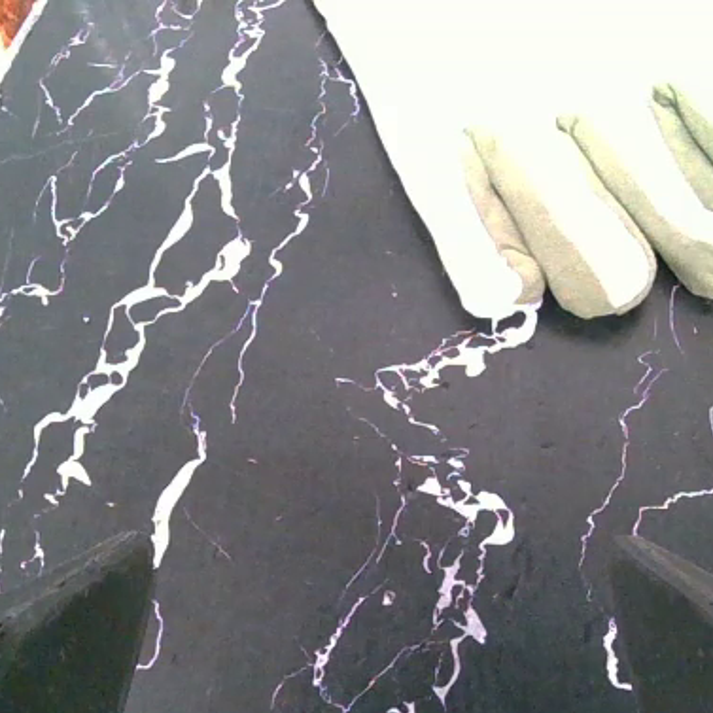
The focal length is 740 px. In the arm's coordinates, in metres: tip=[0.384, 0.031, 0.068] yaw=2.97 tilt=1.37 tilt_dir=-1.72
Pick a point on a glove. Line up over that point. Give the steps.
Glove: pixel (568, 140)
Spot straight below the gripper: (404, 635)
Offset right in the image ≈ 0.061 m
Offset up in the image ≈ 0.172 m
Image right, in the arm's axes = (cos(yaw), sin(yaw)) = (cos(2.97), sin(2.97)) = (-0.985, 0.171)
Image up, in the arm's axes = (-sin(yaw), cos(yaw)) = (-0.171, -0.985)
Move = offset right × image right + offset up × image up = 0.061 × (-0.985, 0.171) + 0.172 × (-0.171, -0.985) = (-0.089, -0.159) m
New position = tip + move = (0.384, 0.031) + (-0.089, -0.159) = (0.295, -0.128) m
Distance to move = √((-0.089)² + (-0.159)²) = 0.182 m
Lined up already (within 0.02 m)? 0.182 ≥ 0.02, so no
